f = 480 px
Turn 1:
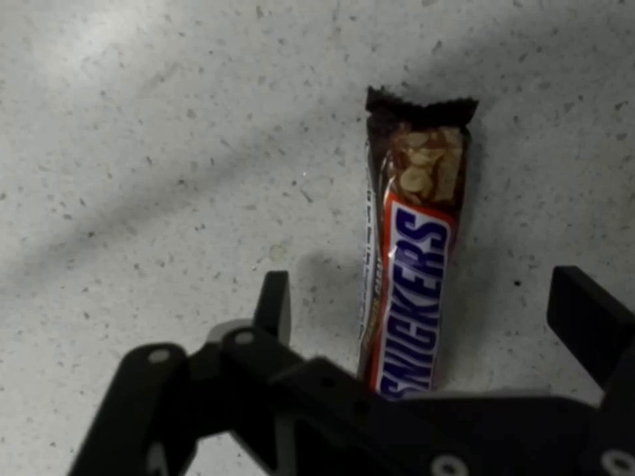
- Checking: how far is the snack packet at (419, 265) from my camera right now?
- around 6.0 inches
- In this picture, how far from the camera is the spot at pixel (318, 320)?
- around 7.5 inches
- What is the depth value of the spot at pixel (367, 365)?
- around 6.8 inches
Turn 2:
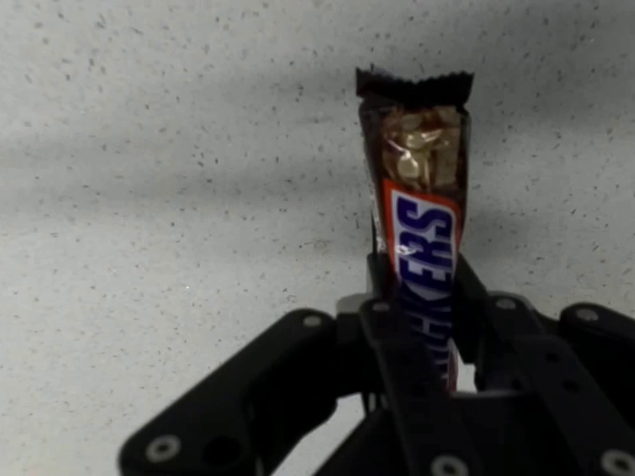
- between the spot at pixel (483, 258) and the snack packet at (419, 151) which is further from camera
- the spot at pixel (483, 258)
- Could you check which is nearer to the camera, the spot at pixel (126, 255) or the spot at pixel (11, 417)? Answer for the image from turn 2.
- the spot at pixel (126, 255)
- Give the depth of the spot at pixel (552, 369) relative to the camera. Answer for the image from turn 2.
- around 3.6 inches
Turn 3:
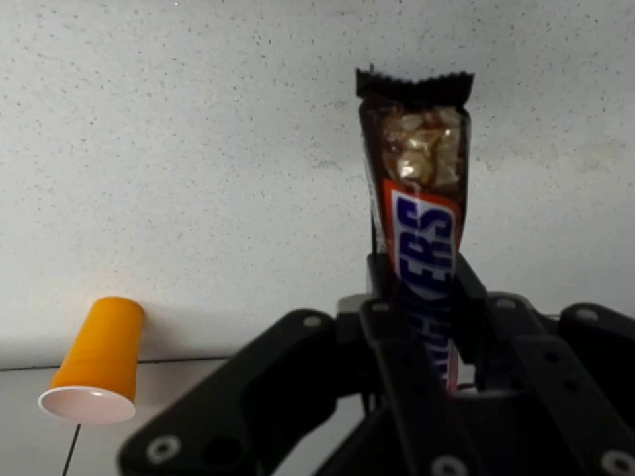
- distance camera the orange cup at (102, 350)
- around 19.9 inches
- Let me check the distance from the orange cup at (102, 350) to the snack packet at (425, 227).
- around 18.1 inches
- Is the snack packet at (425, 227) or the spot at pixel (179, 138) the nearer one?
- the snack packet at (425, 227)
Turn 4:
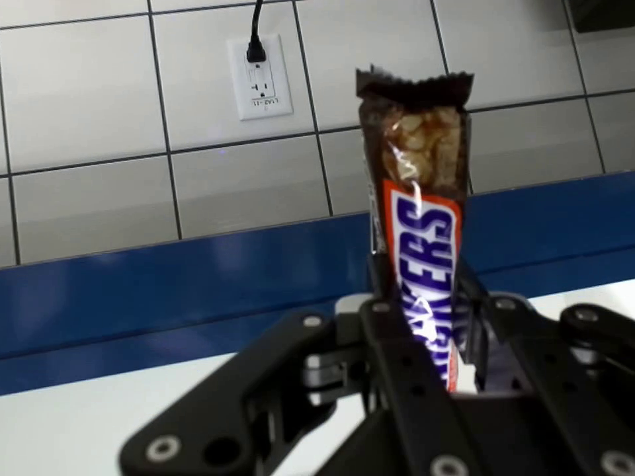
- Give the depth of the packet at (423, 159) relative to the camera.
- around 5.4 inches
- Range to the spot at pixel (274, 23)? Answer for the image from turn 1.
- around 6.0 inches
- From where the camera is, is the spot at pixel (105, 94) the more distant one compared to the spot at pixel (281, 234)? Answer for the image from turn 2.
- no
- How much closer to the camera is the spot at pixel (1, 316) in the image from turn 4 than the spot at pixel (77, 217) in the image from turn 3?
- 7.0 inches
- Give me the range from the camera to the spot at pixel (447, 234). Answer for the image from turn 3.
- around 5.6 inches
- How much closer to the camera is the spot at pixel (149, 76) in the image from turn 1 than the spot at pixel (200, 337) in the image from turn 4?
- 5.3 inches
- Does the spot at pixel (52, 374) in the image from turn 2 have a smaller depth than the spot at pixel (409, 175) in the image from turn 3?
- no
